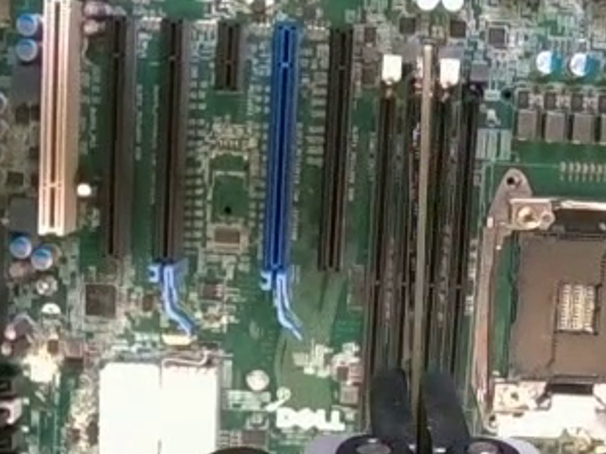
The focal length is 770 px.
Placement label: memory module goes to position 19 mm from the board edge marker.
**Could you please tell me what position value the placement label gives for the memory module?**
19 mm

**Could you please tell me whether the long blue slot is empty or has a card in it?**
The long blue slot is empty.

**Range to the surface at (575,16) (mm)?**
275 mm

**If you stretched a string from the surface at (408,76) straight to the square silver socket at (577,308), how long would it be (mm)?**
110 mm

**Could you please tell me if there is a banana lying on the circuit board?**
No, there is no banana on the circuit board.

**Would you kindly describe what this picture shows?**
It shows a close view of a green Dell computer motherboard with several expansion slots, memory slots and a processor socket, with dark gripper fingers at the bottom edge.

